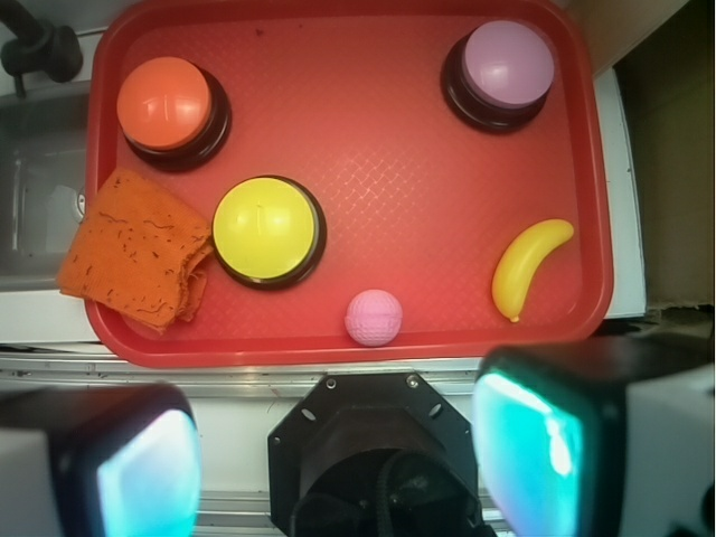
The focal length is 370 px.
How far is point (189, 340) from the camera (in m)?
0.281
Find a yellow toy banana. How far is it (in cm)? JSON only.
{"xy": [528, 267], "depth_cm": 26.6}
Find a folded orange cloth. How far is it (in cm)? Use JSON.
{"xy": [138, 250], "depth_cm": 25.1}
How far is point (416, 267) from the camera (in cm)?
28.8
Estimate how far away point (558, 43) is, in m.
0.298
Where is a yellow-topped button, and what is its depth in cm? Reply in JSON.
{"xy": [266, 232], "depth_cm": 24.9}
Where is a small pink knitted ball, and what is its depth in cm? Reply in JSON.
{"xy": [375, 319], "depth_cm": 25.5}
